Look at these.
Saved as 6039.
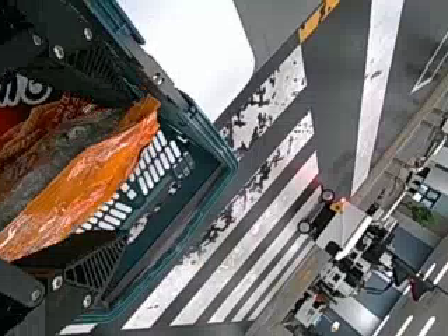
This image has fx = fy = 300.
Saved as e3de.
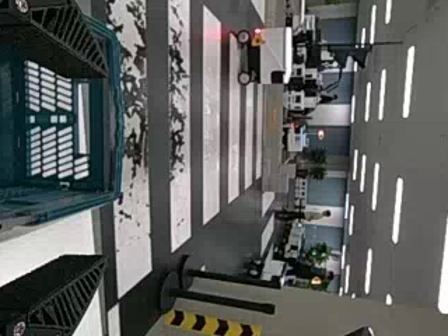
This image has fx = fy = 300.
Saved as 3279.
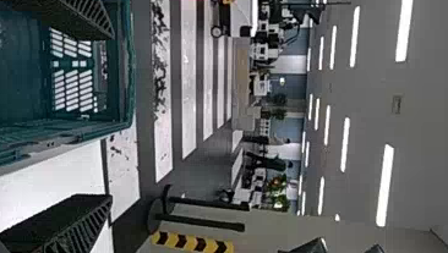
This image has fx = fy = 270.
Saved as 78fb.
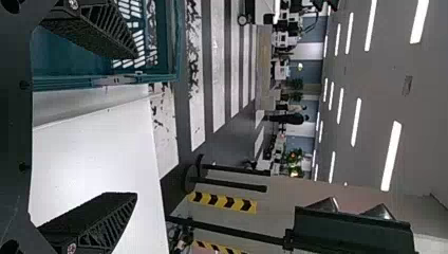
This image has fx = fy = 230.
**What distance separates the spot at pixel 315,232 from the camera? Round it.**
Approximately 1.6 m.

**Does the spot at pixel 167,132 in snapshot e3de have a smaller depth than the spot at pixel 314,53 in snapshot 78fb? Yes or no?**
Yes.

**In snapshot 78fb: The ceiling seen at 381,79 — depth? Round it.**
Approximately 4.5 m.

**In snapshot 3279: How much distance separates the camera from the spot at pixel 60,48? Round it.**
Approximately 0.4 m.

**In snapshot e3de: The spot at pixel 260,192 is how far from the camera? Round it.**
Approximately 6.4 m.

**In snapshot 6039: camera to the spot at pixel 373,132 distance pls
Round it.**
Approximately 4.4 m.

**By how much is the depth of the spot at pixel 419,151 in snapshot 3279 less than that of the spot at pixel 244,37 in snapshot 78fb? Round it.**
1.7 m.

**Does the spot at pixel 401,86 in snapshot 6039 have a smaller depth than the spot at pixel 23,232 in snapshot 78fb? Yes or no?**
No.

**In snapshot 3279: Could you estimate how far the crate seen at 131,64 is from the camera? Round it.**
Approximately 0.4 m.

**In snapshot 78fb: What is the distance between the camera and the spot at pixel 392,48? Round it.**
Approximately 4.0 m.

